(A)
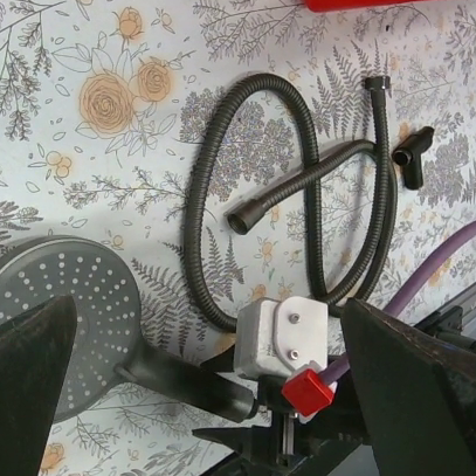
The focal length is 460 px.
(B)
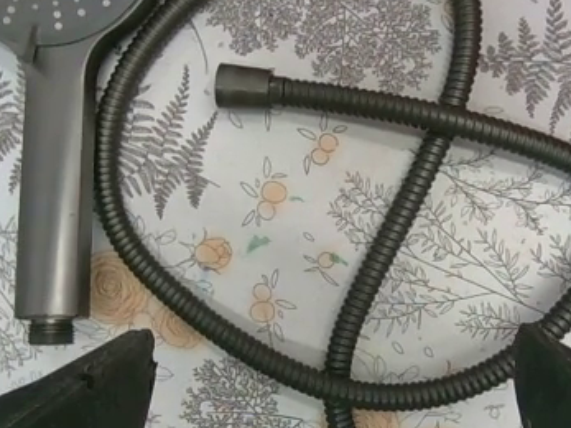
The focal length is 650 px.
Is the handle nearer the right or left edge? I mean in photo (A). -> left
